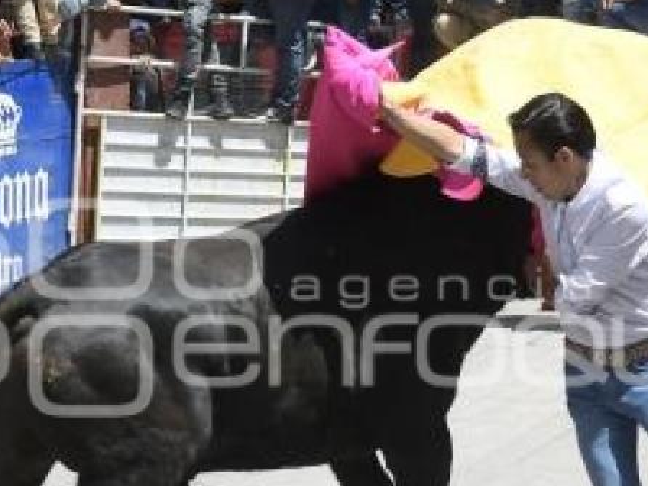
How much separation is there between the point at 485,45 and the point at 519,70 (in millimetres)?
186

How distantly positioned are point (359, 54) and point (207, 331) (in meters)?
1.00

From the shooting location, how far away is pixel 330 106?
7775 mm

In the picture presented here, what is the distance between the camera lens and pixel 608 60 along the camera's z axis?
806 centimetres

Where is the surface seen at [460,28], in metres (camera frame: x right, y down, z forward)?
(0.75, -1.17, 13.73)

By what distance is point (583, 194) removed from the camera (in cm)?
725

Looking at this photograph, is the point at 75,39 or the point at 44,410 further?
the point at 75,39

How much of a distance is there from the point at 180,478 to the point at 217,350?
0.41m

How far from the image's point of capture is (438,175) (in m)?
7.87

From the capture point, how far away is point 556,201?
289 inches

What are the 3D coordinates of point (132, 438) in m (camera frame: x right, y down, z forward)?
(-0.55, 0.56, 7.20)

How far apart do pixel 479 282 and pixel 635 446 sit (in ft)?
2.75

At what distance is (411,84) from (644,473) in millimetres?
2992

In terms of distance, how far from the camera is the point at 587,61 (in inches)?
317

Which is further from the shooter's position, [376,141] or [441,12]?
[441,12]

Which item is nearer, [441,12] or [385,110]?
[385,110]

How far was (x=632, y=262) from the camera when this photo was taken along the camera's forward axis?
725 centimetres

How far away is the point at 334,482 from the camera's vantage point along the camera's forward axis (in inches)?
399

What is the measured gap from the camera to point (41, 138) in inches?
525

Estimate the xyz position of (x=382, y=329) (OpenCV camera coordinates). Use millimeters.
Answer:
(183, 269, 7835)

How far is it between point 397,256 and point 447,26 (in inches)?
234
